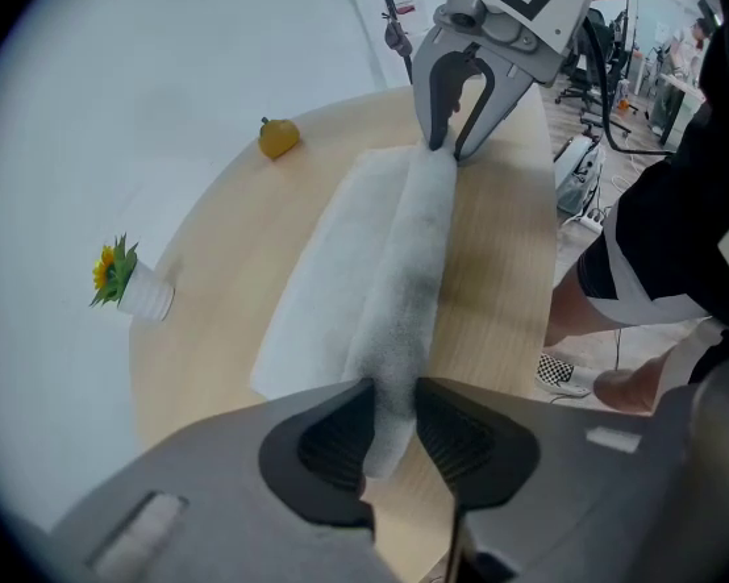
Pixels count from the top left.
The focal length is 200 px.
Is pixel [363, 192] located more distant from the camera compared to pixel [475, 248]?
yes
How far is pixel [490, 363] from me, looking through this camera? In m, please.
That's 0.101 metres.
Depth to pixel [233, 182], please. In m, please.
Roughly 0.463 metres from the viewpoint.
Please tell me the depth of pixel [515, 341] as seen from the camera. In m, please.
Approximately 0.099 metres.
